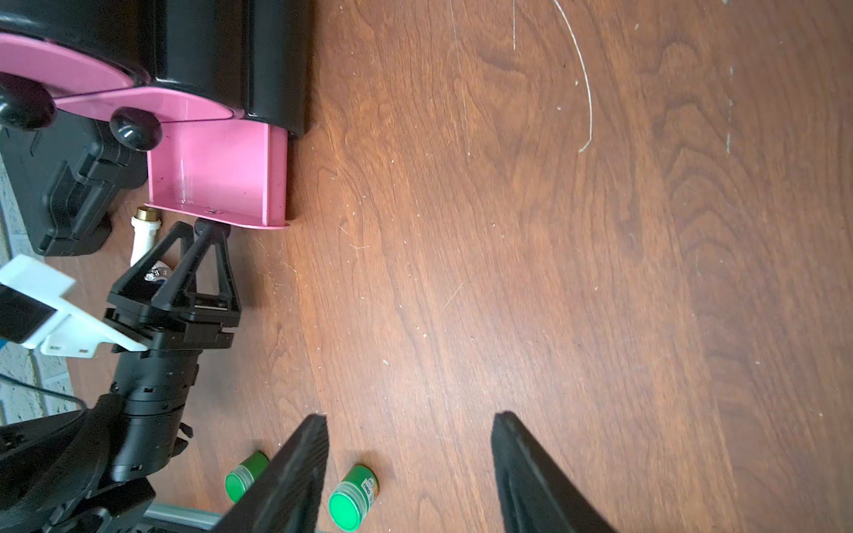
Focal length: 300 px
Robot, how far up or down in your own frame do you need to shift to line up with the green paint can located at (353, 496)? Down 19.1 cm.
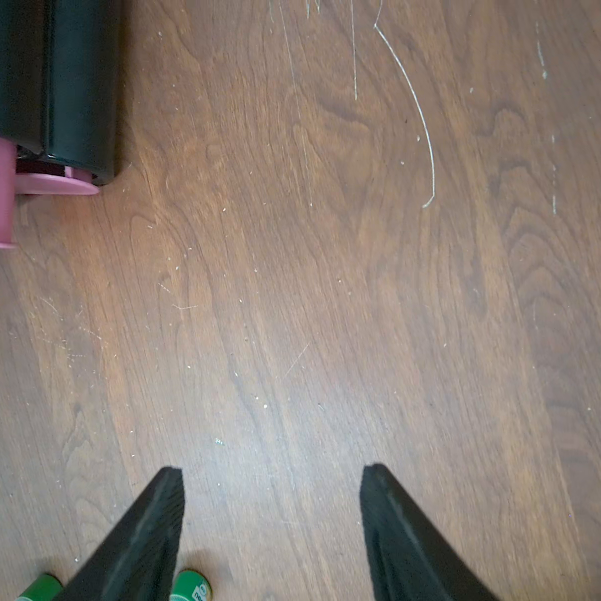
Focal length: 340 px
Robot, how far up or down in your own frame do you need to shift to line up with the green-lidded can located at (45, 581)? Down 24.9 cm.
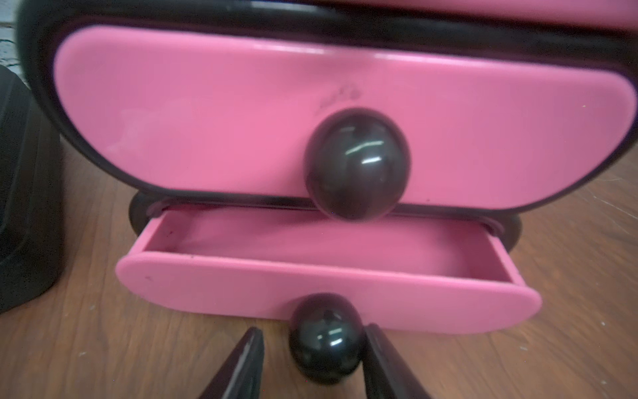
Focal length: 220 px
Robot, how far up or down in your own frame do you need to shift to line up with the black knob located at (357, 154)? Up 7.2 cm.
